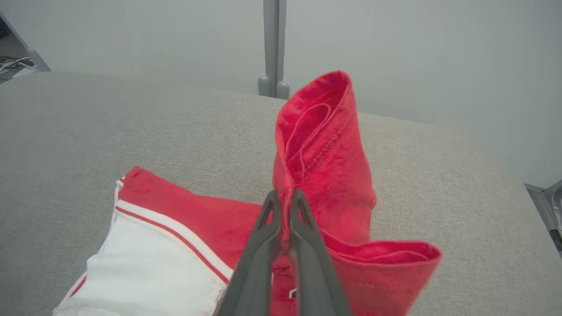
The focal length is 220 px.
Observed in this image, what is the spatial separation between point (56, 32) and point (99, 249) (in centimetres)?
96.6

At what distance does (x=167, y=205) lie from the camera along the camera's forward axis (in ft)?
0.77

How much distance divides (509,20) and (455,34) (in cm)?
10.3

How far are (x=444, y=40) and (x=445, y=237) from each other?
50.0 centimetres

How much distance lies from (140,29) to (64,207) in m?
0.66

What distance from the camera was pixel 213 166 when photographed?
29.5 cm

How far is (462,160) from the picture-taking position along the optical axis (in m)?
0.34

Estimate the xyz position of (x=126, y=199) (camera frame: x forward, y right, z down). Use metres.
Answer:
(0.242, -0.175, 0.027)

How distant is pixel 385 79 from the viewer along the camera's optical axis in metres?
0.60

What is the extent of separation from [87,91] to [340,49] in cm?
58.4

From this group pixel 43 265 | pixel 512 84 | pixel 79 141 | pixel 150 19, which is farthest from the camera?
pixel 150 19

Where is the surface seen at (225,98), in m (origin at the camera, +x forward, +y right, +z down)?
(0.411, -0.107, -0.148)

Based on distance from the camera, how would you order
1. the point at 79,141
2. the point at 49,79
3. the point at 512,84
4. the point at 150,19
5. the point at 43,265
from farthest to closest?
1. the point at 150,19
2. the point at 512,84
3. the point at 49,79
4. the point at 79,141
5. the point at 43,265

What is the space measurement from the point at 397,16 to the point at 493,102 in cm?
36.7

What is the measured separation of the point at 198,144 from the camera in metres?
0.32

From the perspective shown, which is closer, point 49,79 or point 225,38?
point 49,79

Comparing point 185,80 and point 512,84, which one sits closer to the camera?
point 512,84

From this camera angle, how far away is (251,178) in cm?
28.4

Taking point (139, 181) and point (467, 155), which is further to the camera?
point (467, 155)

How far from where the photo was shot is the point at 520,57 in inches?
18.77

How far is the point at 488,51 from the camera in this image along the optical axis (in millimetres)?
487

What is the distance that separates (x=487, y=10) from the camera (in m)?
0.43

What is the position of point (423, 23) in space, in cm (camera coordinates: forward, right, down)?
(48.0, 32.6, -35.0)
